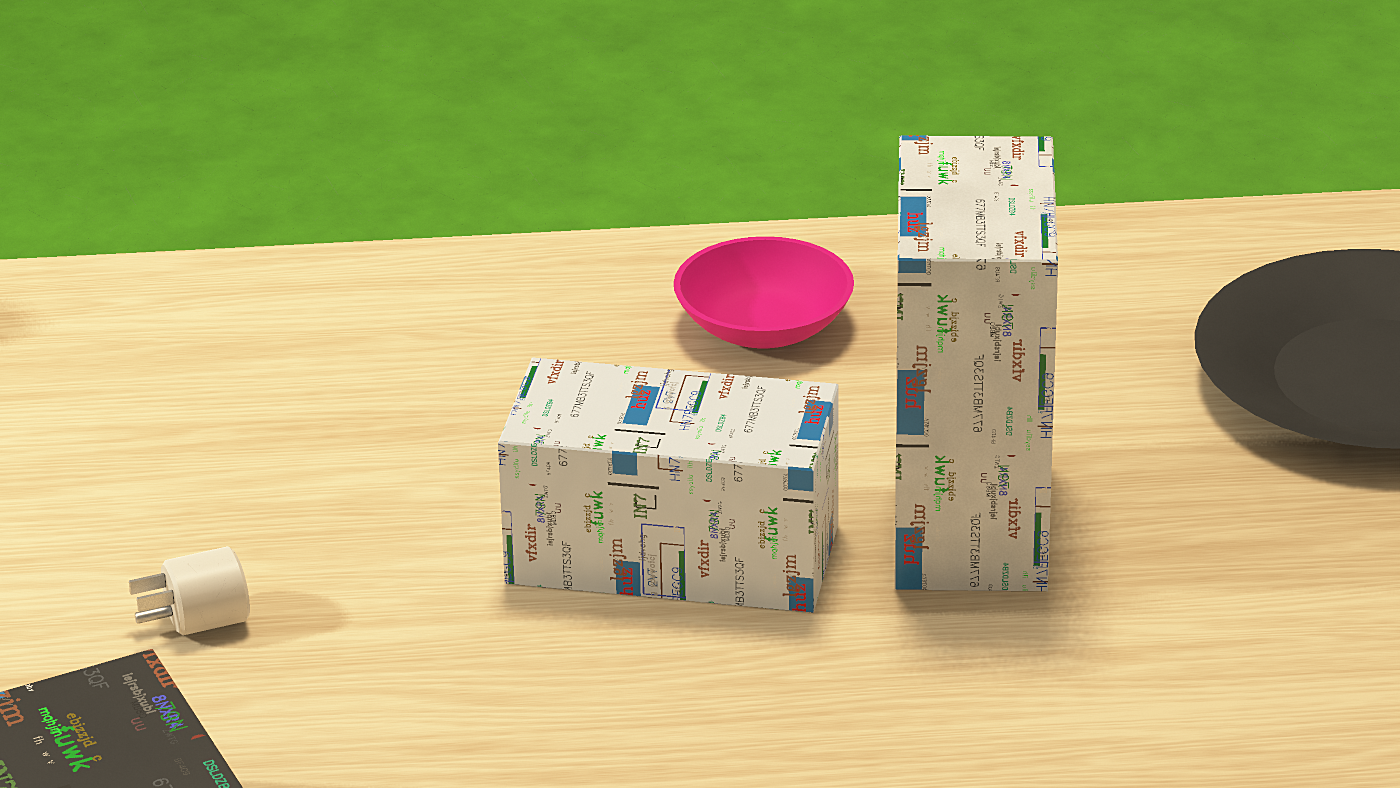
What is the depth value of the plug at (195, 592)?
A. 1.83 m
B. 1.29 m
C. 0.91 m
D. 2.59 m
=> A. 1.83 m
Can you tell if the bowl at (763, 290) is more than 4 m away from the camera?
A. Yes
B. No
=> B. No
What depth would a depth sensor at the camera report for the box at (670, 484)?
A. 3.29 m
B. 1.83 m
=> B. 1.83 m
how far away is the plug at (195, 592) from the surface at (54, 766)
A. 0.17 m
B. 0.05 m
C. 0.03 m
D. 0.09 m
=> A. 0.17 m
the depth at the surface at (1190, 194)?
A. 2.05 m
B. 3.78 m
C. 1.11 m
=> B. 3.78 m
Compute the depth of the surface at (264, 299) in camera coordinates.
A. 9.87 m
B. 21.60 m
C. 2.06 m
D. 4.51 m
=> C. 2.06 m
